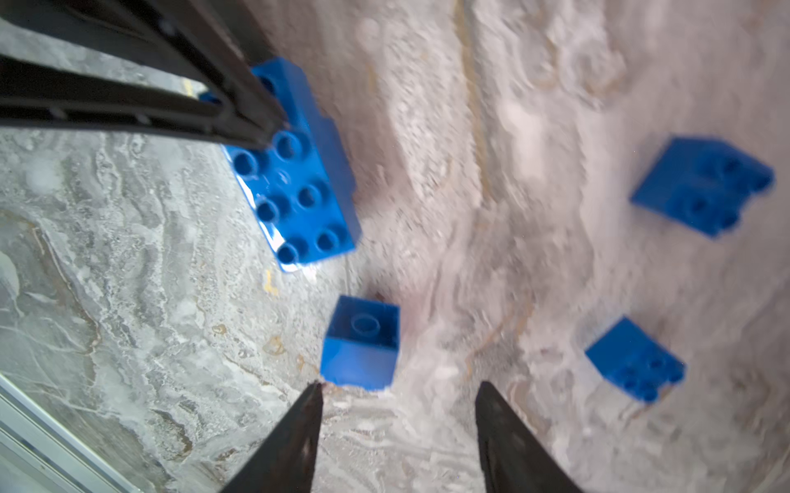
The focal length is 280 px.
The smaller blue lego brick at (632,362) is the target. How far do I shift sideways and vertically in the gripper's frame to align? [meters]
0.127 m to the right, then 0.033 m down
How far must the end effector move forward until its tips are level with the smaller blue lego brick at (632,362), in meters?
approximately 0.045 m
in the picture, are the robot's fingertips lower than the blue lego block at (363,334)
yes
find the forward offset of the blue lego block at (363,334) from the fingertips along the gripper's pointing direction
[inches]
approximately 1.1 in
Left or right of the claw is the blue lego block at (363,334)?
left
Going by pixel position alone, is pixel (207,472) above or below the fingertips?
below
